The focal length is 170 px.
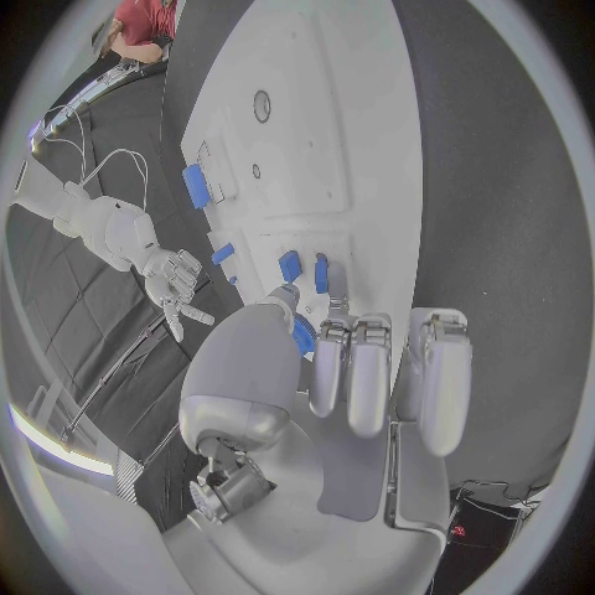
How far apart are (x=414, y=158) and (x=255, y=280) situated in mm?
253

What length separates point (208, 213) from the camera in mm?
303

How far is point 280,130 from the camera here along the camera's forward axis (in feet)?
0.344

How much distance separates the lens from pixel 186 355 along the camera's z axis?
3.341ft

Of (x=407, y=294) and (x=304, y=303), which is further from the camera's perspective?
(x=304, y=303)

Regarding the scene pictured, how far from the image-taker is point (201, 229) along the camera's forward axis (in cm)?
41.8

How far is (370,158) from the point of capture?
85 mm

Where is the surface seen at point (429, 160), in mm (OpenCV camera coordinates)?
(74, -64, 67)

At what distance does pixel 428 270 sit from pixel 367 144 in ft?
0.261

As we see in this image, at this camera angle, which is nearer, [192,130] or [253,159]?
[253,159]

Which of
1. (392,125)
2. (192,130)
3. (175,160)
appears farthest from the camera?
(175,160)

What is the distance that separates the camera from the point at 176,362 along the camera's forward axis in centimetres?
95.8

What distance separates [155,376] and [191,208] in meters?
1.005

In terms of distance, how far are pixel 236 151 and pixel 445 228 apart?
0.209 m

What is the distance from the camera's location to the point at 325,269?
139 millimetres

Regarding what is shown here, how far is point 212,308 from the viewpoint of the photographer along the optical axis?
113.5cm

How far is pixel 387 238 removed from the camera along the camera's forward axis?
10.5 centimetres

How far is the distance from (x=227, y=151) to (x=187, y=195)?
0.315m

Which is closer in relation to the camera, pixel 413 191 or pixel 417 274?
pixel 413 191

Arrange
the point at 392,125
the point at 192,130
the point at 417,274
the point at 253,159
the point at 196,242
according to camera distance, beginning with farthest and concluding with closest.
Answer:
the point at 196,242 > the point at 192,130 > the point at 253,159 > the point at 417,274 > the point at 392,125

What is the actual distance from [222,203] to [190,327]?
3.440ft

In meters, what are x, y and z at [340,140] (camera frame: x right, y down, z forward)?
(0.026, -0.082, 0.089)

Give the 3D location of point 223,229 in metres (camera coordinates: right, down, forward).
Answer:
(-0.139, -0.100, 0.277)
